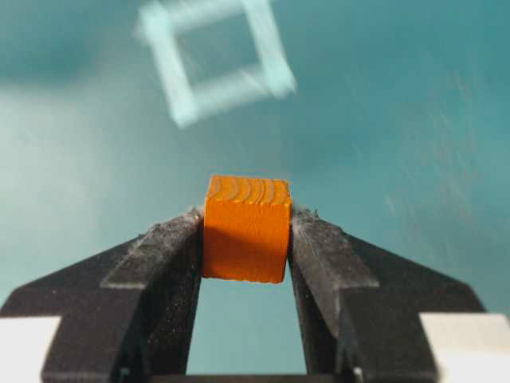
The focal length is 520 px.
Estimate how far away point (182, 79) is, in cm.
28.9
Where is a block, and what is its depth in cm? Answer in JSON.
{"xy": [245, 230], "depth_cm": 13.4}
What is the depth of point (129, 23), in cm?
29.7
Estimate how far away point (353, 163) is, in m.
0.27
